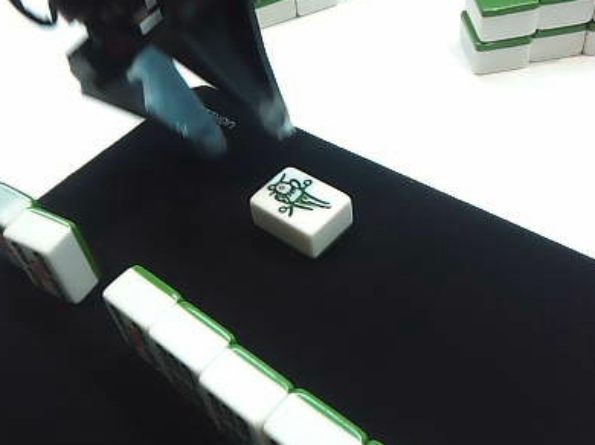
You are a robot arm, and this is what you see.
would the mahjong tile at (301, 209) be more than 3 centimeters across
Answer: yep
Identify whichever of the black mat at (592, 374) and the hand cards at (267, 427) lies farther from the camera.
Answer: black mat
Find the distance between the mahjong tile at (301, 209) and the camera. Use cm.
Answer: 34.8
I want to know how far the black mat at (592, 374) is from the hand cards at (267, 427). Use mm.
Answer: 141
